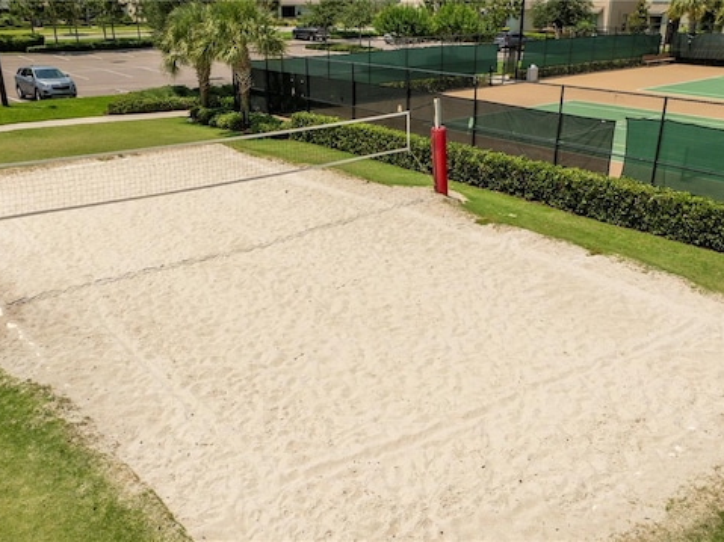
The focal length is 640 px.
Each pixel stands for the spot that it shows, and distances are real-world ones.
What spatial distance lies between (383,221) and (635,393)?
717cm

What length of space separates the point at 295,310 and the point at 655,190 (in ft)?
27.6

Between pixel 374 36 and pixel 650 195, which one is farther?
pixel 374 36

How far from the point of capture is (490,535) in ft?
19.5

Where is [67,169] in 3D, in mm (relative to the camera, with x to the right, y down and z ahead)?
(-8311, -2855, 18069)

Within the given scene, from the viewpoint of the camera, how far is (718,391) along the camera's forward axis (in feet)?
26.8

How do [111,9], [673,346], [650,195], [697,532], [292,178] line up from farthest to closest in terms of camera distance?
[111,9] > [292,178] > [650,195] > [673,346] > [697,532]

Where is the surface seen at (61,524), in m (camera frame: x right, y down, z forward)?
(-2.80, 2.36, 5.95)

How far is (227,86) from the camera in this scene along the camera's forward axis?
1150 inches

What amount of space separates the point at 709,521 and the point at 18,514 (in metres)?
6.56

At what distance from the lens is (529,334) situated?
31.0 ft

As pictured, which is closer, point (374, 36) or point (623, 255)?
point (623, 255)

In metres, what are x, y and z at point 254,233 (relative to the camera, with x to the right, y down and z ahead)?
(-2.23, -0.79, 13.38)

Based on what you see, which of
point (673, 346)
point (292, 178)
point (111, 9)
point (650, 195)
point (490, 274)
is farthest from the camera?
point (111, 9)

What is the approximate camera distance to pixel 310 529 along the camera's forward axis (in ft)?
19.7

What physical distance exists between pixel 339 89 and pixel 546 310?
14.7 metres

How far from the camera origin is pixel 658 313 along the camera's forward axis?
10.2 m

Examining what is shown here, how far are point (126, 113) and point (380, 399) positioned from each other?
23.4m

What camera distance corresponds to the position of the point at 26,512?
609 cm

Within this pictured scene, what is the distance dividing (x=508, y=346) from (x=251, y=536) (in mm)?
4679

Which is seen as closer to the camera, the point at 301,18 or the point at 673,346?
the point at 673,346

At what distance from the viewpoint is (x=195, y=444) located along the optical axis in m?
7.11

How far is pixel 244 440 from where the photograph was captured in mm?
7186
